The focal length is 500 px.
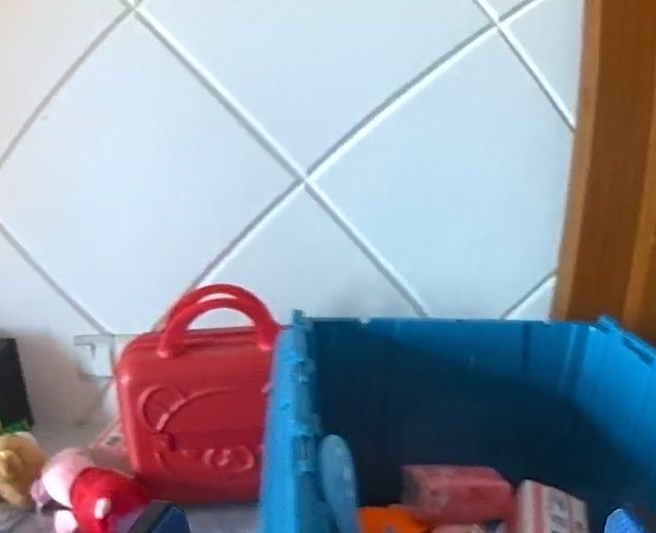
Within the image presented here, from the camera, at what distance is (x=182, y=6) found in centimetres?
71.5

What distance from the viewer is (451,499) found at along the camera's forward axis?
1.644 ft

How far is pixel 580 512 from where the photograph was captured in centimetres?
46.1

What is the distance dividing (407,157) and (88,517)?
0.718 metres

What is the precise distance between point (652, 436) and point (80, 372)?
2.823ft

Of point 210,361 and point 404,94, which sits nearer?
point 210,361

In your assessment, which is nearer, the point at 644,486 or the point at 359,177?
the point at 644,486

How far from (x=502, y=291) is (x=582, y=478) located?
17.00 inches

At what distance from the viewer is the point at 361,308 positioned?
2.850 ft

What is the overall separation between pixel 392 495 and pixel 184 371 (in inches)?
12.12

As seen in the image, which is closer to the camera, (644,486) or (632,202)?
(644,486)

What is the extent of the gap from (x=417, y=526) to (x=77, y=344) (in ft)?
2.069

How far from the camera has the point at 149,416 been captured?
1.920ft

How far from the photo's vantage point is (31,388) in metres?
0.785

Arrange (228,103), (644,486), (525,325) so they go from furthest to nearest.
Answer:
(228,103) > (525,325) > (644,486)

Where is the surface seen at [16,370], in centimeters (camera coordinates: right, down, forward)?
(-57.6, 16.0, 78.3)

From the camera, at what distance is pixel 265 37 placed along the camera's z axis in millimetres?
751

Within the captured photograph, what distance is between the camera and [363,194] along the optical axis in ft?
2.721

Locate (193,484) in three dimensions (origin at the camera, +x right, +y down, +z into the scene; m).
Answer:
(-0.188, 0.282, 0.615)

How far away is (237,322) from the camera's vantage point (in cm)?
86.3

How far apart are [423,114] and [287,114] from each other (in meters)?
0.225

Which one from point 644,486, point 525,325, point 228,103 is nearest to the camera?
point 644,486

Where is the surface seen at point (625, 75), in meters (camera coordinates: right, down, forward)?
(0.461, -0.334, 0.677)
